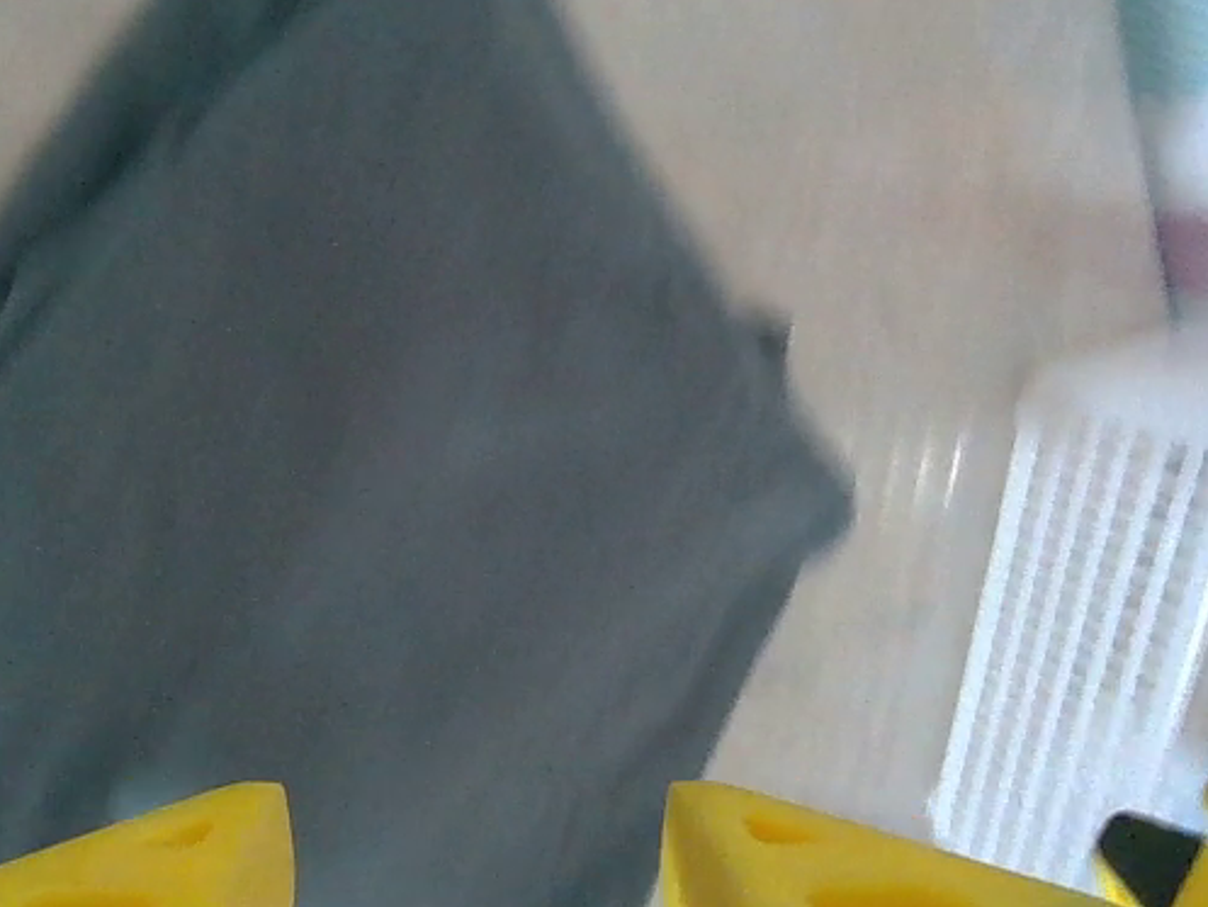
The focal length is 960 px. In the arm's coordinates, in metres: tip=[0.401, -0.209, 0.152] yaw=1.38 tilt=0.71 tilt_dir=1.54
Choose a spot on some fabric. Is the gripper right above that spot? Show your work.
Fabric: pixel (334, 451)
Spot straight below the gripper: (39, 480)
Offset right in the image ≈ 0.067 m
Offset up in the image ≈ -0.008 m (as if seen from straight overhead; perspective puts the point's pixel above the landing spot)
Image right, in the arm's axes = (cos(yaw), sin(yaw)) = (cos(1.38), sin(1.38)) = (0.190, 0.982)
Image up, in the arm's axes = (-sin(yaw), cos(yaw)) = (-0.982, 0.190)
Move = offset right × image right + offset up × image up = 0.067 × (0.190, 0.982) + (-0.008) × (-0.982, 0.190) = (0.021, 0.064) m
Goal = tip + move = (0.401, -0.209) + (0.021, 0.064) = (0.422, -0.145) m
Length of the move = √(0.021² + 0.064²) = 0.067 m
Lined up (within 0.02 m)? 0.067 ≥ 0.02, so no
